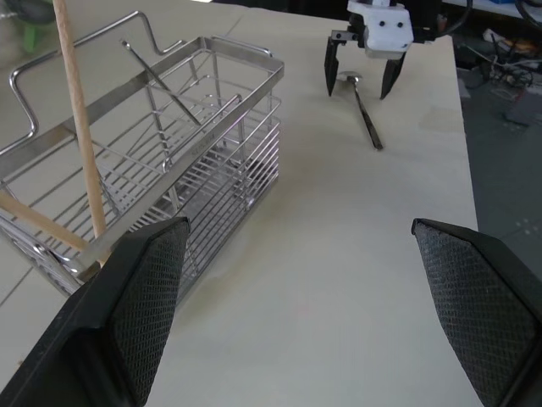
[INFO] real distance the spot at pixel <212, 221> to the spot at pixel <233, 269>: 5 cm
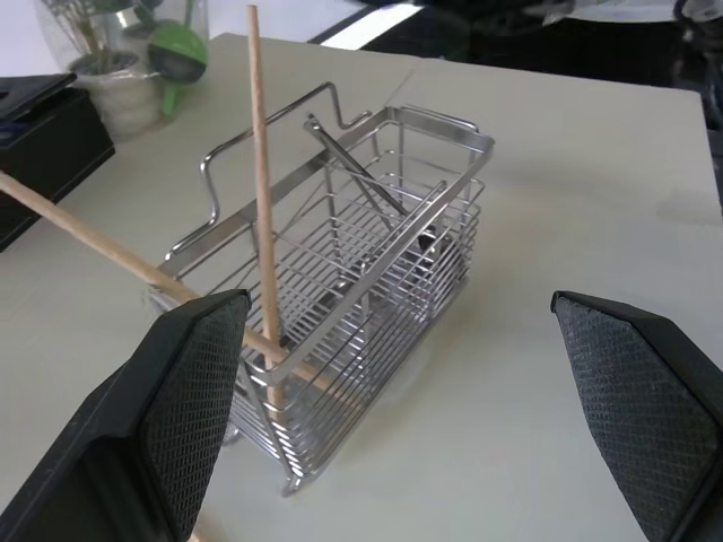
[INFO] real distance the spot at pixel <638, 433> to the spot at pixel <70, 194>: 57 cm
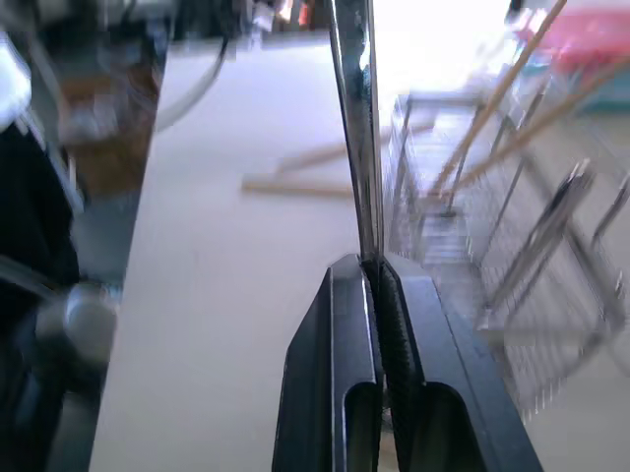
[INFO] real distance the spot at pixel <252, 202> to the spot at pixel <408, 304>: 36 cm
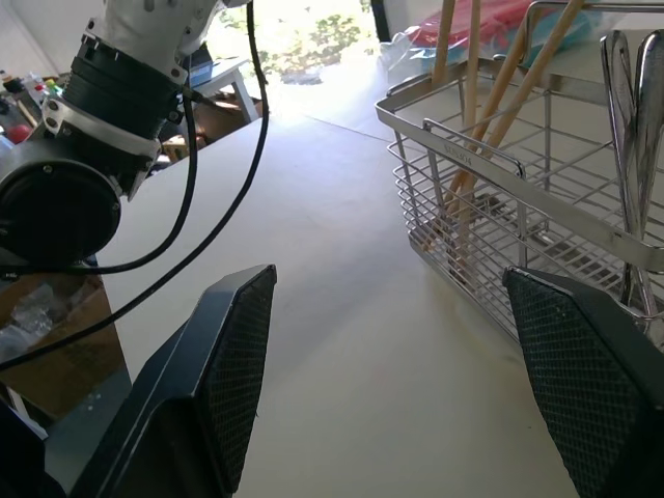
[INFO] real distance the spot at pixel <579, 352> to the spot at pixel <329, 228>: 37 cm
